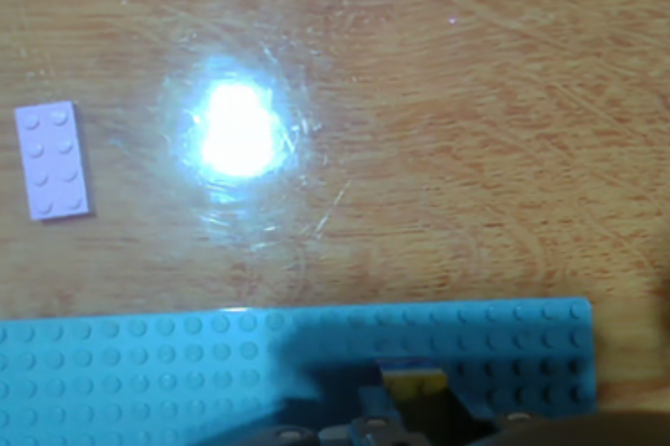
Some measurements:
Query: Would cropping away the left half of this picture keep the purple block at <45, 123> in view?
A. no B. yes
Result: A
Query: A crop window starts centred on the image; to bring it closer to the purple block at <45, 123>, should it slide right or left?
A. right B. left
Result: B
